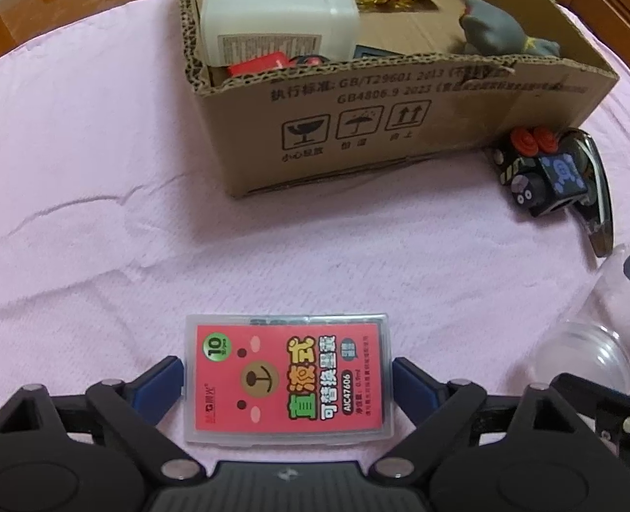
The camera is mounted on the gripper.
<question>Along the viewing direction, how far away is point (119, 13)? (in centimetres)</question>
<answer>The depth is 23.8 centimetres.</answer>
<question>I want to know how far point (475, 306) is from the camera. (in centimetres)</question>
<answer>That's 17.1 centimetres.</answer>
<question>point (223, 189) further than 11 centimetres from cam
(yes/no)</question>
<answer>yes</answer>
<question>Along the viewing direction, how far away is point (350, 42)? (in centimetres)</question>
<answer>Close to 17.3 centimetres.</answer>
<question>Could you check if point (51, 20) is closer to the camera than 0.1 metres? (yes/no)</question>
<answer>no</answer>
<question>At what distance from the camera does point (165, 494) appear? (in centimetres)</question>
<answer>About 4.9 centimetres from the camera.</answer>
